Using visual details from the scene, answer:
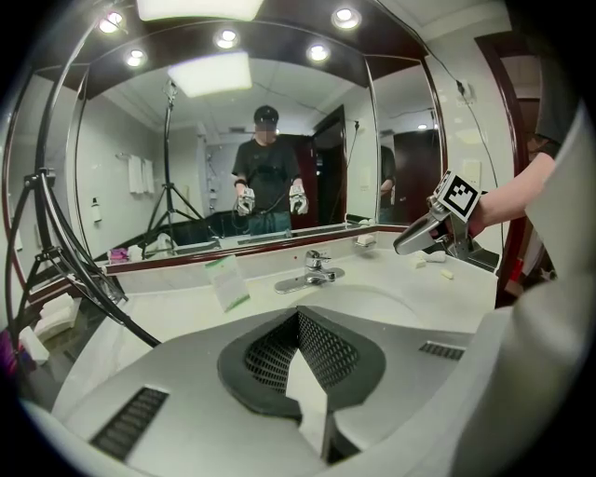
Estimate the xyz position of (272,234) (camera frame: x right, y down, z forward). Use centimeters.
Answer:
(-19.4, -2.0, 116.7)

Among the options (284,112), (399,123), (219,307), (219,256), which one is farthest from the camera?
(284,112)

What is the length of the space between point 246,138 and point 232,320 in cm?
226.7

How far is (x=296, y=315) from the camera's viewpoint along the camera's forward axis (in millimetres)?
99

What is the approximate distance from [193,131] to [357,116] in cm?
182.0

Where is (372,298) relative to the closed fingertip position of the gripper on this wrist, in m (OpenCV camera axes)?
(0.250, 0.154, 0.304)

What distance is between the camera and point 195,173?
1.407 metres

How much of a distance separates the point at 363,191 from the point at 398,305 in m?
0.953

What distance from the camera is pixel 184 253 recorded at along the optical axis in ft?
1.339

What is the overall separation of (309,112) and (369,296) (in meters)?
2.088

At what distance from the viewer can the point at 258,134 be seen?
0.961m

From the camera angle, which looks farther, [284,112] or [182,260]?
[284,112]

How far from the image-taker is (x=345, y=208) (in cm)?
133.0

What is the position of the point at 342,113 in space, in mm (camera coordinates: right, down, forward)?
(448, -1187, 1057)

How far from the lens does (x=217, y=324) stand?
299 mm

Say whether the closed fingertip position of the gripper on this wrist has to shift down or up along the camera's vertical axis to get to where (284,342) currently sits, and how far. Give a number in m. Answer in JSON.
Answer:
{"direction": "down", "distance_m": 0.021}

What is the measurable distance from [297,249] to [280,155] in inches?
35.69

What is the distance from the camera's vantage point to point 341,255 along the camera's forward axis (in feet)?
2.064

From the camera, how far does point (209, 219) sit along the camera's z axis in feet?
5.929

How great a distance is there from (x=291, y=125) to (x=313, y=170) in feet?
2.340

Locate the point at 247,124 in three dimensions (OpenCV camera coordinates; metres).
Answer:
(-0.654, -1.526, 1.556)

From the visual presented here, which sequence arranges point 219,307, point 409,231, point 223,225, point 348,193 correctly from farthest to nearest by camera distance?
point 223,225 > point 348,193 > point 219,307 > point 409,231

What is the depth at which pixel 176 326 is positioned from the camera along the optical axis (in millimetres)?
270

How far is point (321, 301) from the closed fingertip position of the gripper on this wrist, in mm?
342

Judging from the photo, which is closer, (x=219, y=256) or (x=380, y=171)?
(x=219, y=256)

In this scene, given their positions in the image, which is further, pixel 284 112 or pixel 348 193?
pixel 284 112

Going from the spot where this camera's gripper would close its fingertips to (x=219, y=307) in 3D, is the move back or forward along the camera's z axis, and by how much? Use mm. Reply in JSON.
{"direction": "forward", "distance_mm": 246}
